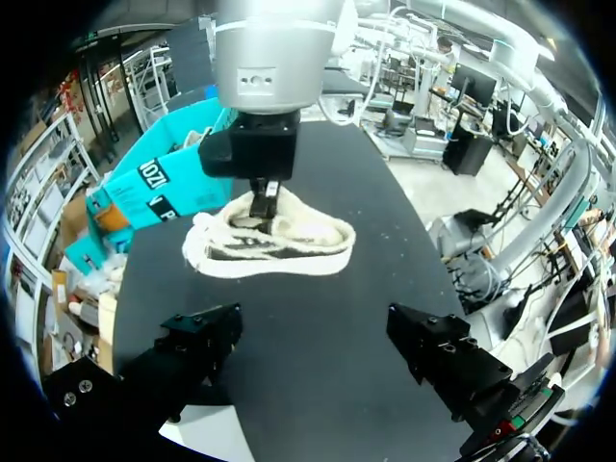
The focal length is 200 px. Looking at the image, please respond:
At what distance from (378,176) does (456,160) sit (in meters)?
1.941

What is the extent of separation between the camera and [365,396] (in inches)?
8.29

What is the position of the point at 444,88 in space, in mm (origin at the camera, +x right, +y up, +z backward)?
(1580, 1789, -1575)

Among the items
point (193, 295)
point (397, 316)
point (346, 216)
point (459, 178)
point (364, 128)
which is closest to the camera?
point (397, 316)

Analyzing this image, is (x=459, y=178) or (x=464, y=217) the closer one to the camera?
(x=464, y=217)

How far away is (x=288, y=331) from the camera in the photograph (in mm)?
270

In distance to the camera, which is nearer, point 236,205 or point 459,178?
point 236,205

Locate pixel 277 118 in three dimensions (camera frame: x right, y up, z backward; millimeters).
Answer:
(-33, 110, -167)

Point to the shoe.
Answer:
[274,248]

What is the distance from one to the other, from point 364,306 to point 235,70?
32.5 centimetres

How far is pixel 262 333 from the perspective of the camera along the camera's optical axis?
267mm

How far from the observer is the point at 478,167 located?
5.526 ft

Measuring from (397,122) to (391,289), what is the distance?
2304 millimetres

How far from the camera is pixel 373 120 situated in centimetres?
230.8

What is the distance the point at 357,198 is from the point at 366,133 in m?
1.974

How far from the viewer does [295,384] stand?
0.224m

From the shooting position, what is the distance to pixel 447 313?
0.902 ft

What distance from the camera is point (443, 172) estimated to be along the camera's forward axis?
1769 millimetres
